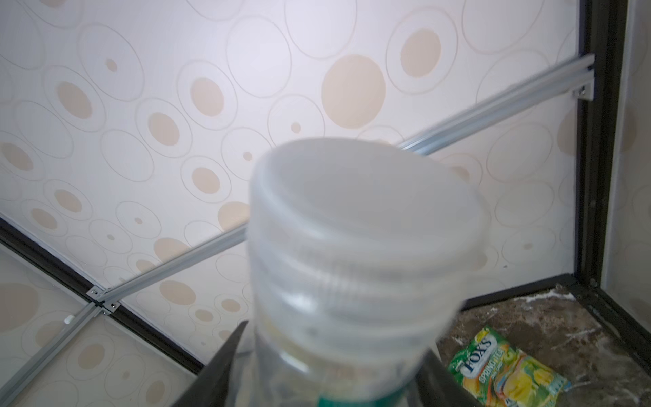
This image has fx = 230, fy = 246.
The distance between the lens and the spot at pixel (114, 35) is 35.7 centimetres.
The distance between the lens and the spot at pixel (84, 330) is 64.1 centimetres.
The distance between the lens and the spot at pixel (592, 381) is 38.2 centimetres.
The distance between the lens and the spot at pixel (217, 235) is 54.1 centimetres.
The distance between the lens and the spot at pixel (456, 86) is 36.4 centimetres.
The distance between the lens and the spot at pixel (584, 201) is 42.0 centimetres.
